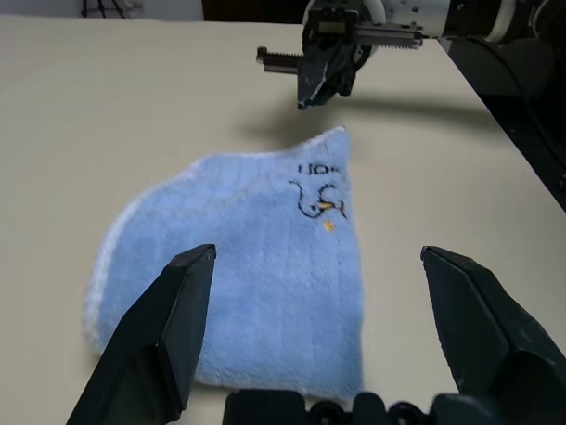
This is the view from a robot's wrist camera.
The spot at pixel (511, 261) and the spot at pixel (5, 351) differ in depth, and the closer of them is the spot at pixel (5, 351).
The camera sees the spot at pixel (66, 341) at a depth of 17.8 cm.
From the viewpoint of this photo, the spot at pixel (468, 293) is 9.0 cm away.
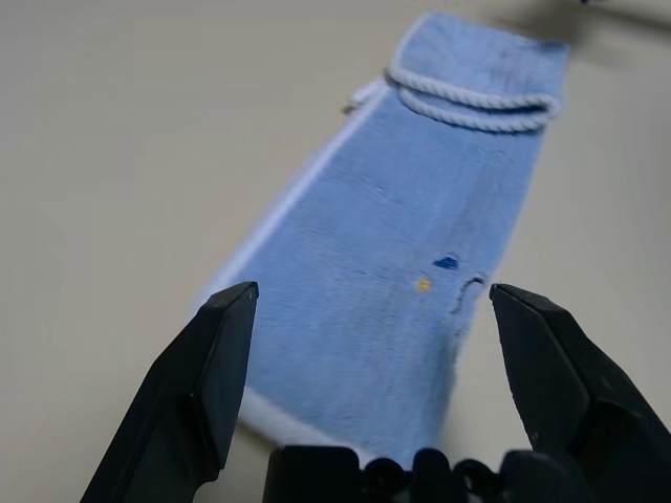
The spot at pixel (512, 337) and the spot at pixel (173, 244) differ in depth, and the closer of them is the spot at pixel (512, 337).
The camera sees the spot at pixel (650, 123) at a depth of 29.2 cm.
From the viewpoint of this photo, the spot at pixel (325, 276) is 19.2 cm away.
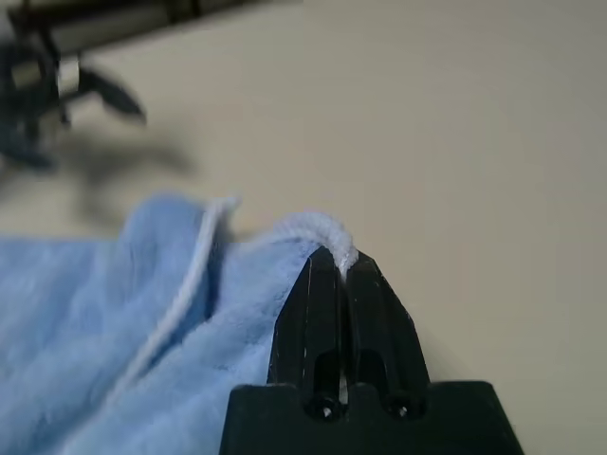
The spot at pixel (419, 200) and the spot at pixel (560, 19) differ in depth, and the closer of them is the spot at pixel (419, 200).
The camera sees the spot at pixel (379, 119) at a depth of 34.2 cm.
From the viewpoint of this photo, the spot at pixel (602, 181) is 26.7 cm away.
